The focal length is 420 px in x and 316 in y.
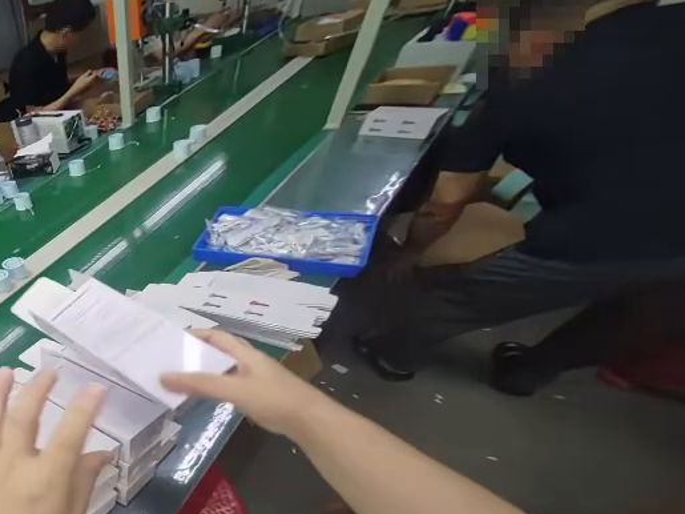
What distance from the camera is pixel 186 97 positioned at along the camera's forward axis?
100.27 inches

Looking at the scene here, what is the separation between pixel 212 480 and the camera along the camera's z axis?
2.820 feet

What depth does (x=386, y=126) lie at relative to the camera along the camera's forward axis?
5.650ft

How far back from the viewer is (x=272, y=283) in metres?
0.94

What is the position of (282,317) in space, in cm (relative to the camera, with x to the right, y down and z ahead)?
(-6.2, 12.6, 86.5)

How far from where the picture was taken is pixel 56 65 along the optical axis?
79.08 inches

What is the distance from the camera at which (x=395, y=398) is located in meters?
1.90

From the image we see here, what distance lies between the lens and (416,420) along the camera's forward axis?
1882 millimetres

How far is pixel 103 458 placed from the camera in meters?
0.24

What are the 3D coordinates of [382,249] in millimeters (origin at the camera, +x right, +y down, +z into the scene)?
(138, -33, 2033)

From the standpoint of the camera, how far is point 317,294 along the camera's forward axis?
36.89 inches

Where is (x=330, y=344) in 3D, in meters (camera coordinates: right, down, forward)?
(0.021, 0.435, 2.027)
